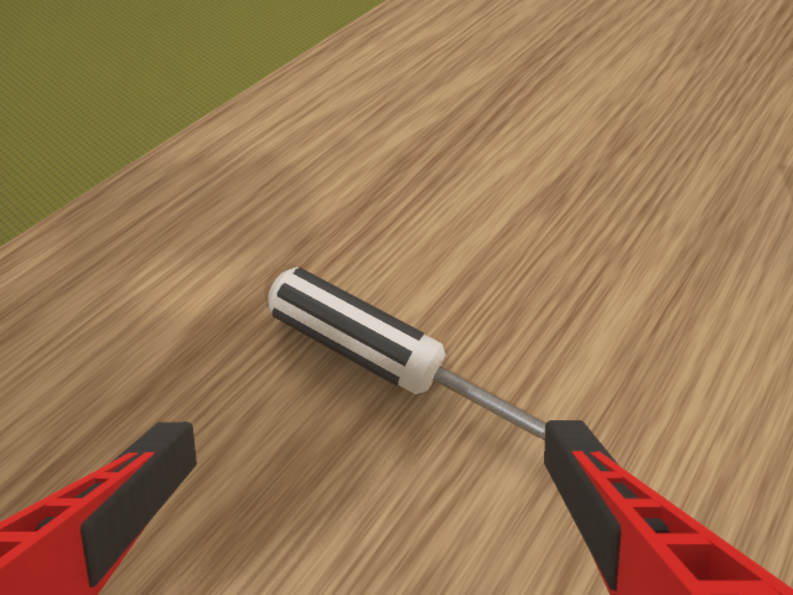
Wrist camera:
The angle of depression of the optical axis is 62 deg.
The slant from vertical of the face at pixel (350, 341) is 37 deg.
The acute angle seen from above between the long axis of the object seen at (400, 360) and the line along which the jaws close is 29 deg.
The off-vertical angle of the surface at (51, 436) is 90 deg.
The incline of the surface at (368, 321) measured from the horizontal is 8 deg.
